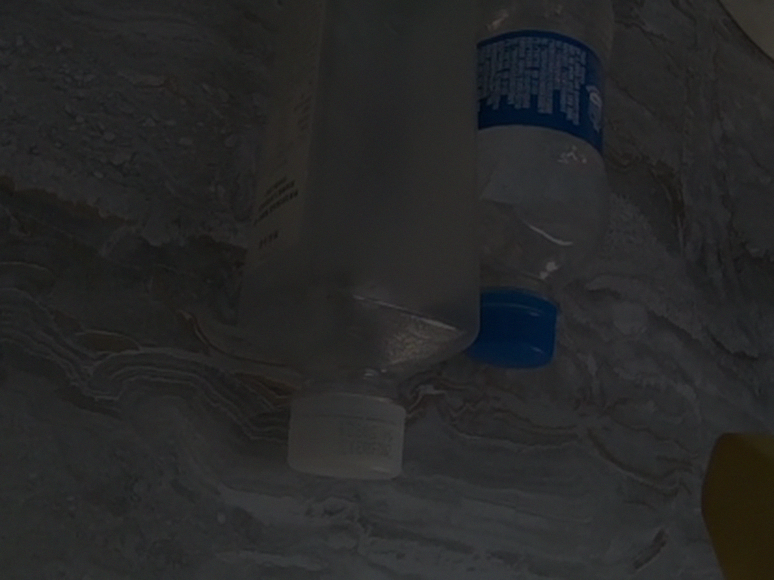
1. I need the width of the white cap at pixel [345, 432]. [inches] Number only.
1.1
